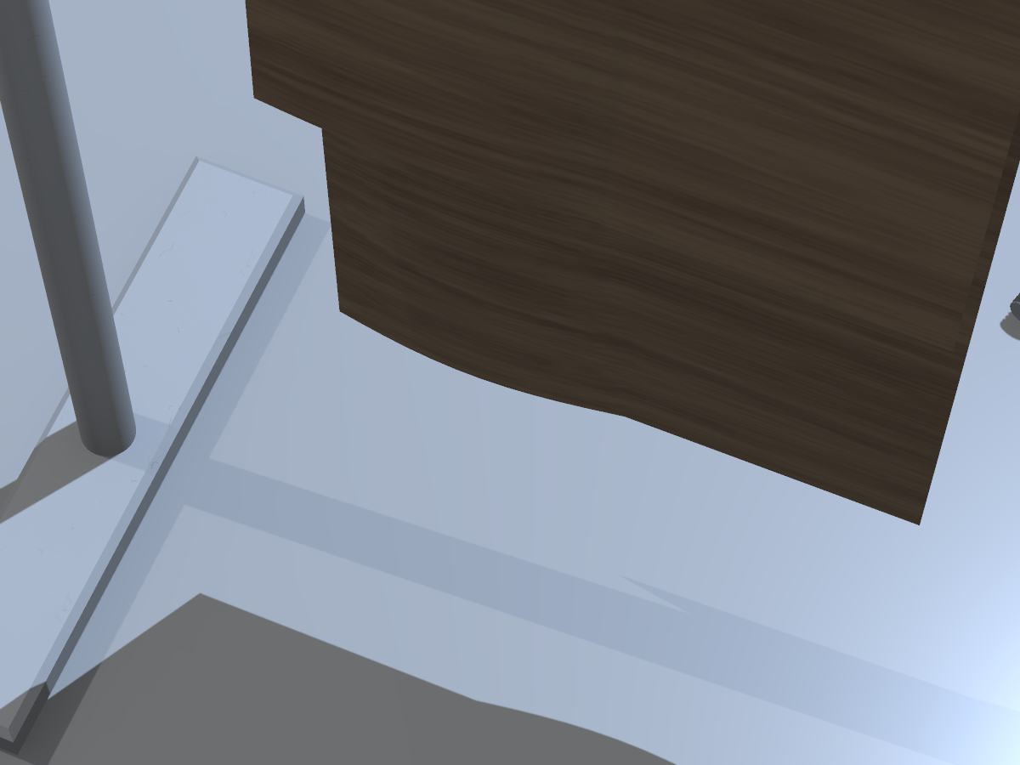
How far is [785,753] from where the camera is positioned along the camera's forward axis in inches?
29.79

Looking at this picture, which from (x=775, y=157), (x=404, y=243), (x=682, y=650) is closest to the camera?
(x=775, y=157)

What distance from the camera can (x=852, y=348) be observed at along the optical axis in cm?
63.0

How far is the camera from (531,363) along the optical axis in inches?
27.04

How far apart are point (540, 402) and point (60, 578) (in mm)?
126

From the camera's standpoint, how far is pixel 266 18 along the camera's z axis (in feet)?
1.85

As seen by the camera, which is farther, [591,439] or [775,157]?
[591,439]

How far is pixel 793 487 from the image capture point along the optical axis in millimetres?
789

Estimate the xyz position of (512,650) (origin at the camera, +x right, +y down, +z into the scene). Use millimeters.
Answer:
(1, 64, 768)

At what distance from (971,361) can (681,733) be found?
0.12m

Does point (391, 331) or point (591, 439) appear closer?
point (391, 331)

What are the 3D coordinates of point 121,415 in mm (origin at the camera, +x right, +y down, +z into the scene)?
(-92, 8, 764)

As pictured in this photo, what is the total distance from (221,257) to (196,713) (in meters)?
0.12

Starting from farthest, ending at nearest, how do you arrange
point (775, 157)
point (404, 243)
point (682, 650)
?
1. point (682, 650)
2. point (404, 243)
3. point (775, 157)

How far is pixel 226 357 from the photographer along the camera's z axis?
0.80 meters

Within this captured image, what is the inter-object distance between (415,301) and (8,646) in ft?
0.47

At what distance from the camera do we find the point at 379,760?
0.76m

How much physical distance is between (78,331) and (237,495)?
80 mm

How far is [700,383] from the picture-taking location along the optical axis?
2.197ft

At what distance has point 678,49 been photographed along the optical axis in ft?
1.72

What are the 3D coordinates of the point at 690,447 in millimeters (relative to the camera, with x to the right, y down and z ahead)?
(44, 16, 794)

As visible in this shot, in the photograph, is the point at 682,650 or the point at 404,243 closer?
the point at 404,243

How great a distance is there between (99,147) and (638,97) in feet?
1.05
